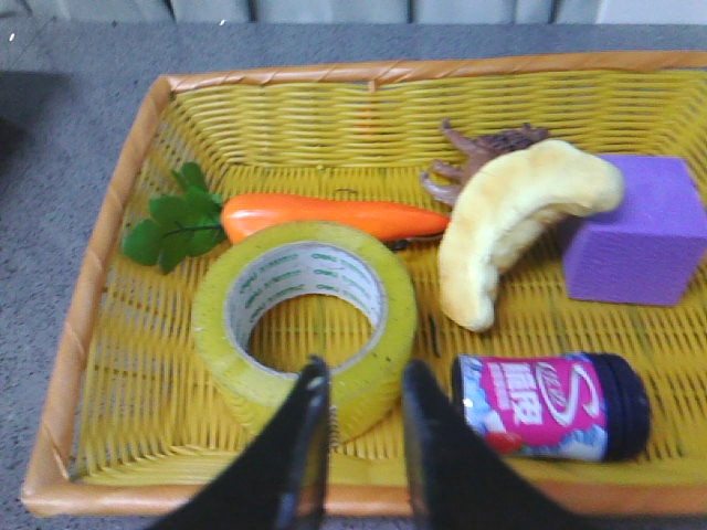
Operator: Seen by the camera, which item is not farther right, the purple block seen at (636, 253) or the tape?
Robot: The tape
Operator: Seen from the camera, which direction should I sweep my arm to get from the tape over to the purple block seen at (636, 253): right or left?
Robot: Right
